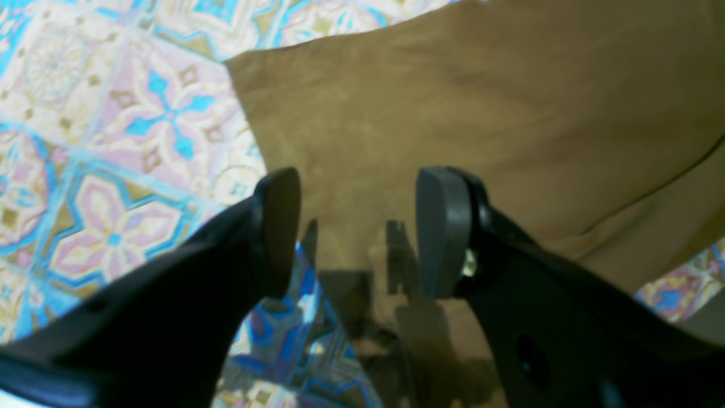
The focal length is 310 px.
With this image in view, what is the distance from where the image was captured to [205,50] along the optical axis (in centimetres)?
21.5

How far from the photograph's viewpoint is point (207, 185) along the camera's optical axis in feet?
0.675

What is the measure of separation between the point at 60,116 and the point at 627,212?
403 millimetres

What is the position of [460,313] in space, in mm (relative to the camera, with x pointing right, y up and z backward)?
(60, -69, -199)

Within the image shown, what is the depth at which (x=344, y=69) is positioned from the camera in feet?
0.725

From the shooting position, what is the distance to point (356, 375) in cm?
20.0

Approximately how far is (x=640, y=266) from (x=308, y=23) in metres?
0.296

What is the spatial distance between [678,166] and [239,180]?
32.6 cm

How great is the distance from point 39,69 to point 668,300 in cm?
46.9

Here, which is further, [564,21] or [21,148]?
[564,21]

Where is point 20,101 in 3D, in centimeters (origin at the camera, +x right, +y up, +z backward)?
(-23.5, 7.1, -20.2)

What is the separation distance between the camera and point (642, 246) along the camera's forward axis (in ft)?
0.719

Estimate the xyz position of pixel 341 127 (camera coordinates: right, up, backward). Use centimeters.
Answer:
(-1.9, 5.6, -21.7)

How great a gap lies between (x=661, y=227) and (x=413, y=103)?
202mm

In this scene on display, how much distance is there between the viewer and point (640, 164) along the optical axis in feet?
0.753

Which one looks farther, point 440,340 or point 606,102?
point 606,102

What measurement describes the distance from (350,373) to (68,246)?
0.655ft

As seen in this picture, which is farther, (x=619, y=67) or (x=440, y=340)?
(x=619, y=67)

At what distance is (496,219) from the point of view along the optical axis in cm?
8.3

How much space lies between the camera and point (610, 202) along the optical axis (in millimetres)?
225

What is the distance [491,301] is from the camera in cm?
8.2
